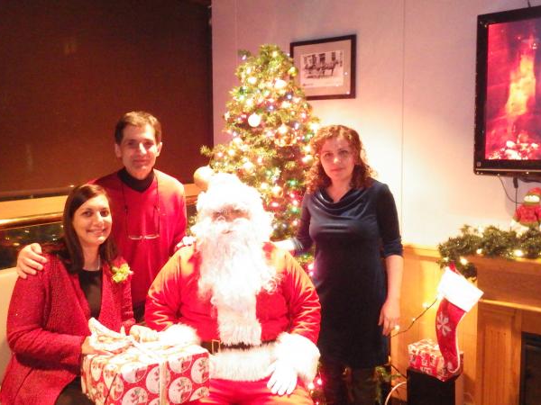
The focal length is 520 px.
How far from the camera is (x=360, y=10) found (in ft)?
12.1

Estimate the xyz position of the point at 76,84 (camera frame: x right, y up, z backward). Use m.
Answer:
(-1.33, 0.81, -3.54)

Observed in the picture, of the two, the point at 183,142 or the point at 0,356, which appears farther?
the point at 183,142

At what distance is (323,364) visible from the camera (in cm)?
261

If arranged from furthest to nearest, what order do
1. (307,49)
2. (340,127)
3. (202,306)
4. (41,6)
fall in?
1. (307,49)
2. (41,6)
3. (340,127)
4. (202,306)

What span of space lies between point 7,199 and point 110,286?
1416 mm

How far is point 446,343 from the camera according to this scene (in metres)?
2.80

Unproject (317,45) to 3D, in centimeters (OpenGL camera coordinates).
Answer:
(35, 118, -391)

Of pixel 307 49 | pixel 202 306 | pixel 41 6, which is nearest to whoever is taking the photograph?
pixel 202 306

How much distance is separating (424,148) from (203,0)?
2359mm

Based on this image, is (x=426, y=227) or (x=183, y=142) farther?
(x=183, y=142)

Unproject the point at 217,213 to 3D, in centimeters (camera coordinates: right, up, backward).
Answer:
(-22, -5, -215)

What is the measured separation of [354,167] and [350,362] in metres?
0.93

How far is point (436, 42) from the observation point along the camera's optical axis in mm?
3349

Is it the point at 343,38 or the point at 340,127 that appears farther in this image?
the point at 343,38

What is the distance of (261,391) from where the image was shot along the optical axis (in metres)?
1.95

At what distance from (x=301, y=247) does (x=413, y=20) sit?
1.81 meters

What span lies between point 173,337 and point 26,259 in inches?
24.9

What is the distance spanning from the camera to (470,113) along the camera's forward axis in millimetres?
3264

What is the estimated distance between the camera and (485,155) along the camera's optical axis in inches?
119

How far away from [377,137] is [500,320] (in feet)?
4.84

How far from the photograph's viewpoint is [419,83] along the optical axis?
3.45 meters

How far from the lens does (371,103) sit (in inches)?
145
